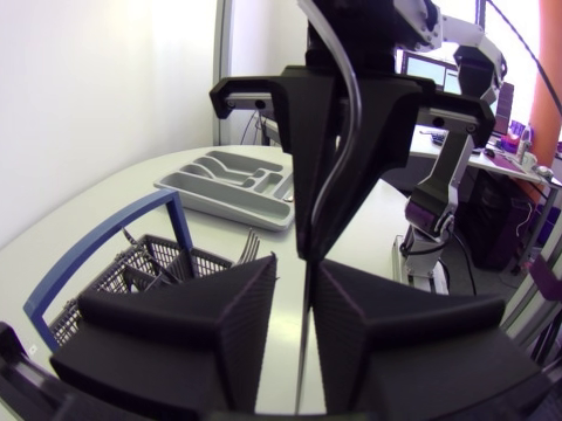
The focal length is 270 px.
**Question:** Taking depth into account, what's the distance between the surface at (235, 56) and the surface at (362, 15)?
**Answer:** Best guess: 1539 millimeters.

**Question:** Looking at this photo, is the surface at (266, 101) or the surface at (458, 172) farther from where the picture was taken?
**Answer:** That would be the surface at (458, 172).

**Question:** Between the surface at (95, 284) and the surface at (144, 129), which is at greater depth?
**Answer:** Looks like the surface at (144, 129).

**Question:** What's the range from the camera to the surface at (362, 15)?
**Answer:** Its depth is about 102 millimeters.

**Question:** Estimate depth: the surface at (351, 147).
**Answer:** The camera is 92 millimeters from the surface at (351, 147).

